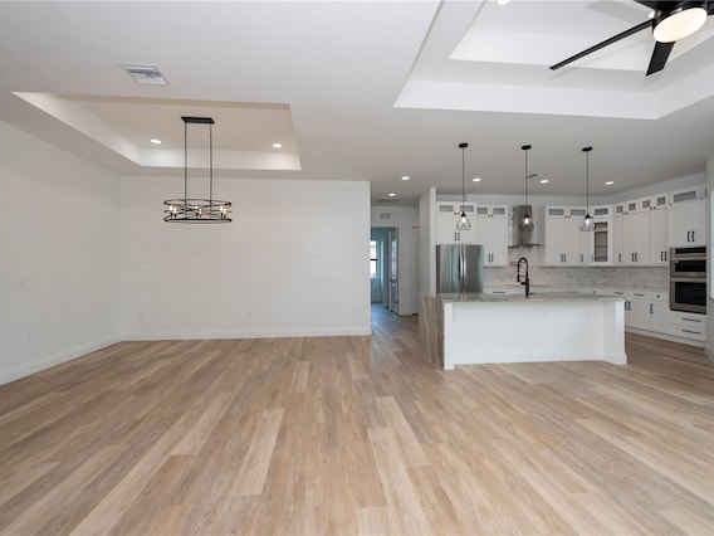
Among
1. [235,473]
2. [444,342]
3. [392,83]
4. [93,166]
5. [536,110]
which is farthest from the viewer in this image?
[93,166]

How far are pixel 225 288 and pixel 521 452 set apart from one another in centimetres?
543

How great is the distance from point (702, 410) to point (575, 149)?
3.48 metres

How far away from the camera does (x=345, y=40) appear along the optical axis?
238cm

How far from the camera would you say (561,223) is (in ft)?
24.4

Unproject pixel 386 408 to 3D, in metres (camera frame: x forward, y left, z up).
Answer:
(3.12, -0.28, -1.34)

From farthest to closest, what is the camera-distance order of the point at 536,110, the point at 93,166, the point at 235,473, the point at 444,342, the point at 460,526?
the point at 93,166 > the point at 444,342 > the point at 536,110 > the point at 235,473 > the point at 460,526

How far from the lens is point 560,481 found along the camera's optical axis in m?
2.05

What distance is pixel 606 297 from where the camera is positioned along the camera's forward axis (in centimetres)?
453

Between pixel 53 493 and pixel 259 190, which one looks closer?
pixel 53 493

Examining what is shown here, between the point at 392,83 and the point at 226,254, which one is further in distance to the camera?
the point at 226,254

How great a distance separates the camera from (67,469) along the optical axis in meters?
2.17

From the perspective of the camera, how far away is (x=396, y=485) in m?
2.01

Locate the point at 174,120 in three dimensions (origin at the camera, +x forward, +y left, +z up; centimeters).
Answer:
(442, 250, 202)

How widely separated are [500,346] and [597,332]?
4.79ft

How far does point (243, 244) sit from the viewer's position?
20.5ft

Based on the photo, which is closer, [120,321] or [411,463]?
[411,463]

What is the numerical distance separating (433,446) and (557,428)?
1.12 metres

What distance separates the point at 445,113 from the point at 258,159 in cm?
342

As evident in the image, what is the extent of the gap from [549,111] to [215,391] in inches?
188

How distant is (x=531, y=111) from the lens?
11.8ft

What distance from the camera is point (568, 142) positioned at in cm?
453

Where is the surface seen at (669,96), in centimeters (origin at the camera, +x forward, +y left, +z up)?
(366, -344, 189)
